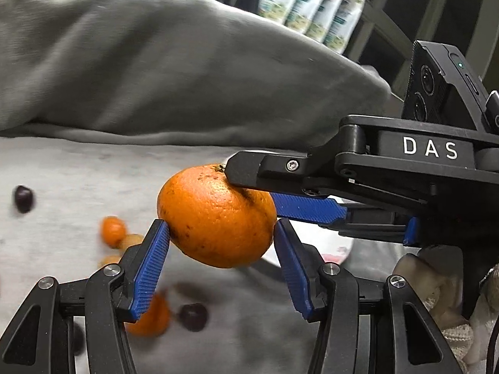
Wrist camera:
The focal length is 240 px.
comparing the small orange at (x=112, y=227) and the large orange at (x=221, y=223), the one that's actually smaller is the small orange.
the large orange at (x=221, y=223) is the destination; in depth from the camera, the small orange at (x=112, y=227) goes closer
Carrying the small orange at (x=112, y=227) to the large orange at (x=221, y=223) means a horizontal move to the right in the frame.
